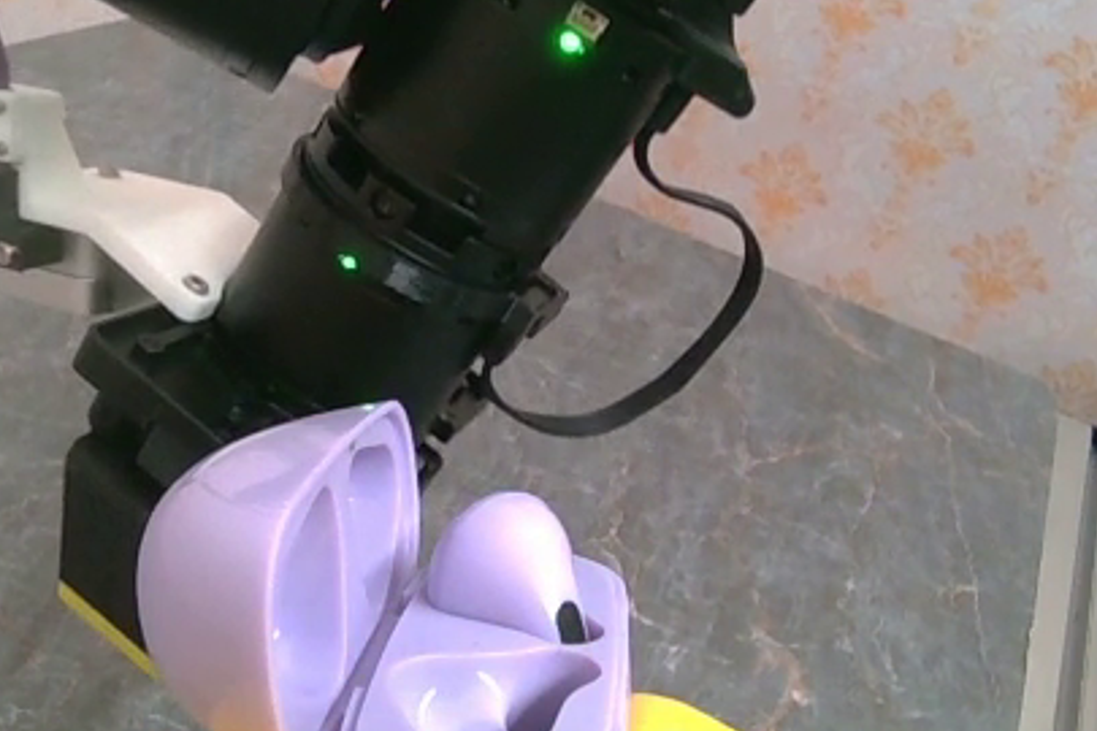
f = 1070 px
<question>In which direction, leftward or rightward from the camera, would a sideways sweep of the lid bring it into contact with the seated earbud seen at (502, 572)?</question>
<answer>Rightward.</answer>
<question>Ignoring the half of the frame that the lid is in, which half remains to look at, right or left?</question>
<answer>Right.</answer>
